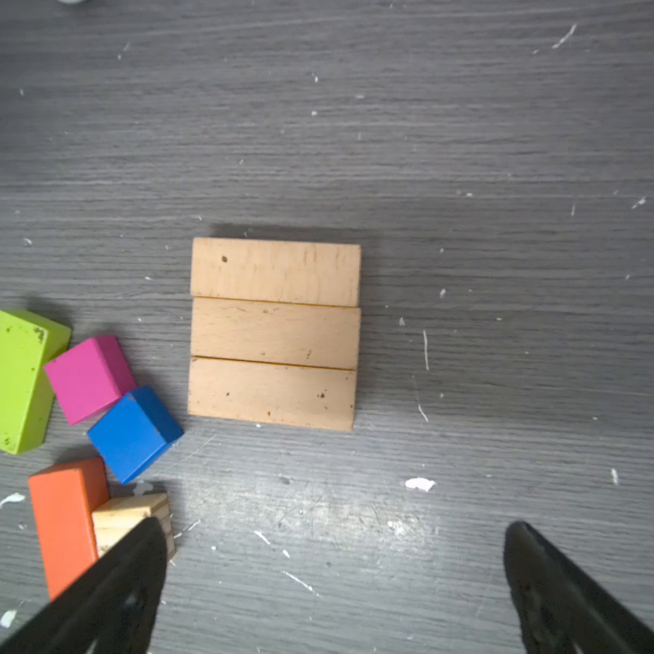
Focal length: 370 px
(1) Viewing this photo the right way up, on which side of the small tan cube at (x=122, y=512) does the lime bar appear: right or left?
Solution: left
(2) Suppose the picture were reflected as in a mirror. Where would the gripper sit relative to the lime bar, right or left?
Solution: left
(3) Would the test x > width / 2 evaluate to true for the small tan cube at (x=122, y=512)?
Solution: no
